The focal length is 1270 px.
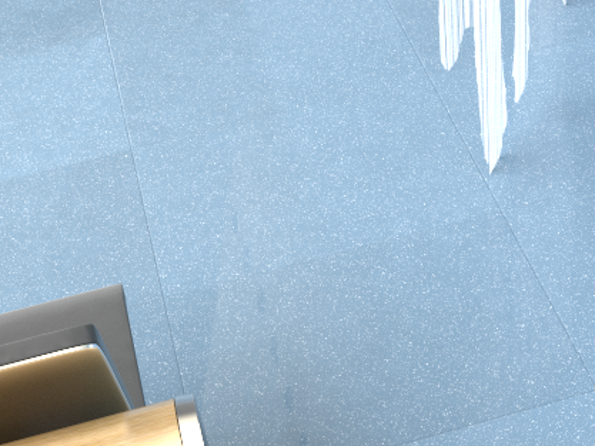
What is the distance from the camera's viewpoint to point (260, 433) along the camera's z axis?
2.38 meters

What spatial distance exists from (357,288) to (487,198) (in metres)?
0.37

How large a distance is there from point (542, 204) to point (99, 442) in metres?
1.51

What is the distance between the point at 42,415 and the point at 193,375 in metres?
0.93

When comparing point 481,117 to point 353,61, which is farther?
point 353,61

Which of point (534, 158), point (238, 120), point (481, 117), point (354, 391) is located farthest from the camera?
point (238, 120)

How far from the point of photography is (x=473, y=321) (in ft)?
8.23

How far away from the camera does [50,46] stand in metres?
3.32

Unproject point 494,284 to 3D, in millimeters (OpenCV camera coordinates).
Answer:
(396, 122, 2569)

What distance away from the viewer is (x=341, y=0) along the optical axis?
3317 millimetres

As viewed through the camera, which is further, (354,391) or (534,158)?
(534,158)

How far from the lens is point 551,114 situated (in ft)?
9.54

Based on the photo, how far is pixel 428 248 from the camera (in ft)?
8.72

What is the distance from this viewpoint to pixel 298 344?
2518mm

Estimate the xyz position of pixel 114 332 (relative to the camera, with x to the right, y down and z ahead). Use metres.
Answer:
(-0.29, 0.17, 2.05)

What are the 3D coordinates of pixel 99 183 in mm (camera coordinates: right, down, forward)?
(-457, -93, 2916)

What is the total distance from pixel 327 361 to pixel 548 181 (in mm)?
665

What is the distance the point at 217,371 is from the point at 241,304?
171mm

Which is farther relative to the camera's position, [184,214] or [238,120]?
[238,120]

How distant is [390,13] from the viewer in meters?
3.25

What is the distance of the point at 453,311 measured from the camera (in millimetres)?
2532

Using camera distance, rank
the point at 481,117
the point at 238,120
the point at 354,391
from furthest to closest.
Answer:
the point at 238,120
the point at 481,117
the point at 354,391

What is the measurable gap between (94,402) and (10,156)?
61.1 inches
